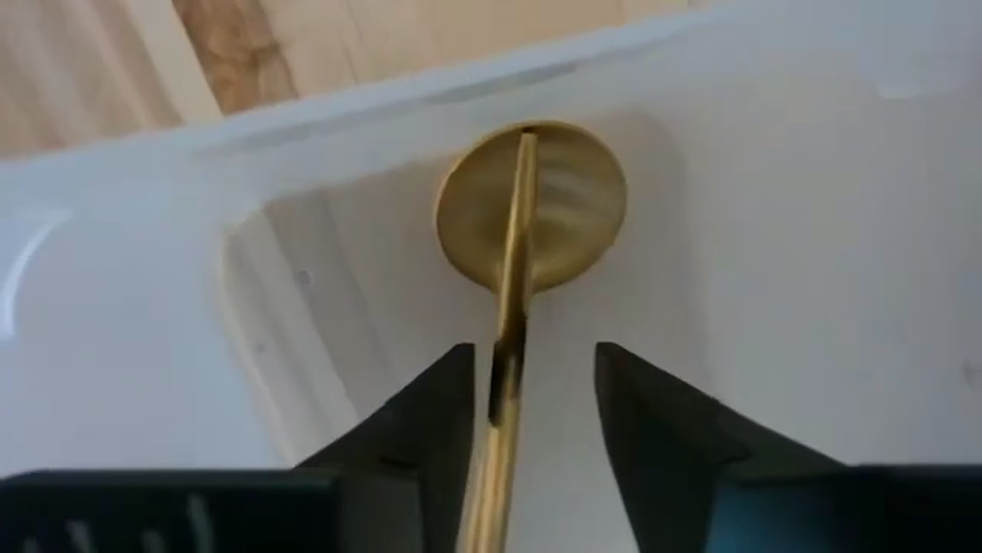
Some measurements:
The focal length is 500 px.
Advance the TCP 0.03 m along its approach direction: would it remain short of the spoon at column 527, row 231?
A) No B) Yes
A) No
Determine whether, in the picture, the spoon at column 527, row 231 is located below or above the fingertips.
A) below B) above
B) above
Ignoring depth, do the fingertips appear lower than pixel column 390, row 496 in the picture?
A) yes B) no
B) no
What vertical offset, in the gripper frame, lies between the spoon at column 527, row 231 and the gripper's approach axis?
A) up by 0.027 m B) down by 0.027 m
A) up by 0.027 m
